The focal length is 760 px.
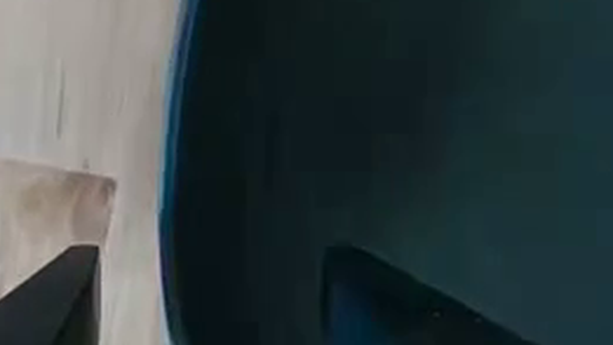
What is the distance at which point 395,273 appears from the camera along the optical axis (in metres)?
0.099

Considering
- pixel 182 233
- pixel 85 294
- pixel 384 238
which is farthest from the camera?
pixel 384 238

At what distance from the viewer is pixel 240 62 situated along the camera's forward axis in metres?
0.122

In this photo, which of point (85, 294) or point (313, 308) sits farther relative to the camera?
point (313, 308)

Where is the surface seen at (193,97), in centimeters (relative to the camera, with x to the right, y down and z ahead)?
(-1.8, -1.2, 11.8)

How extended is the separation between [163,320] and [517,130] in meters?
0.072

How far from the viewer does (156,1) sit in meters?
0.124

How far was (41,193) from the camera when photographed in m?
0.130

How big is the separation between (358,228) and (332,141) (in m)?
0.017

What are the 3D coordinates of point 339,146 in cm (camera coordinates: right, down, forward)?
(0.5, -0.4, 13.4)

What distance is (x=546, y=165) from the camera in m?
0.146

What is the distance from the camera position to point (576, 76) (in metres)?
0.142

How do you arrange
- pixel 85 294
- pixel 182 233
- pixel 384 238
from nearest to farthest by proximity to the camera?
1. pixel 85 294
2. pixel 182 233
3. pixel 384 238

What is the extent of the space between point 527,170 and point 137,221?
0.070 meters

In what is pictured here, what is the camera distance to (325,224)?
13.8cm

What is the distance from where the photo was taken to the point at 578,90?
14.3 centimetres

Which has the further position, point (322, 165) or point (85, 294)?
point (322, 165)

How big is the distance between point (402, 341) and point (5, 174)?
7.8 cm

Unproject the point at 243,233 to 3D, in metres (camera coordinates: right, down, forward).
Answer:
(-0.011, 0.010, 0.132)

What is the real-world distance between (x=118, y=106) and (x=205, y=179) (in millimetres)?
21

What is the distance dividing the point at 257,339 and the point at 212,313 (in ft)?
0.038

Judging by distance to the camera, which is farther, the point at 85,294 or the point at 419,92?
the point at 419,92

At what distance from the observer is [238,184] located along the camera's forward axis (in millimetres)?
129
